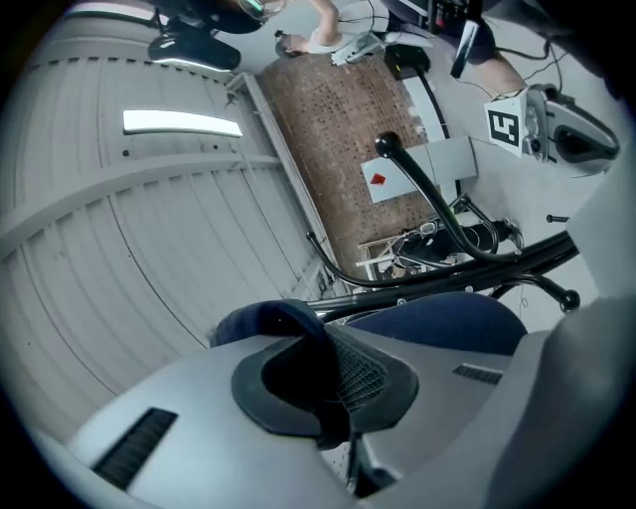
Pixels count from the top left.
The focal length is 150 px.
which one closer to camera, the spot at pixel 404,186 or the spot at pixel 345,218?
The spot at pixel 404,186.
depth check: the spot at pixel 254,245 vs the spot at pixel 195,245, which is farther
The spot at pixel 254,245.
Distance of the spot at pixel 367,206 from the lens? [m]
2.53 meters.
